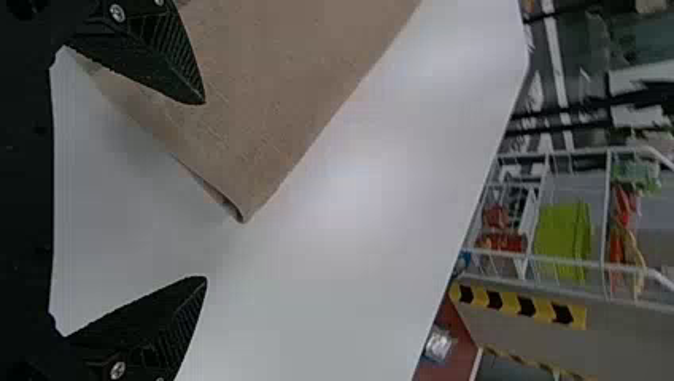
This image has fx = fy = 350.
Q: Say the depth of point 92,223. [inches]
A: It's 8.5 inches away.
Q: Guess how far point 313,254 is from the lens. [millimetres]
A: That's 359 millimetres.
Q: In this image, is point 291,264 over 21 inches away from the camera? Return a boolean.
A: False
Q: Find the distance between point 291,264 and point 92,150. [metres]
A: Somewhere around 0.190 metres.
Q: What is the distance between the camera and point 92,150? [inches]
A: Around 8.6 inches.
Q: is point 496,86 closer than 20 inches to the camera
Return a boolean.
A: False
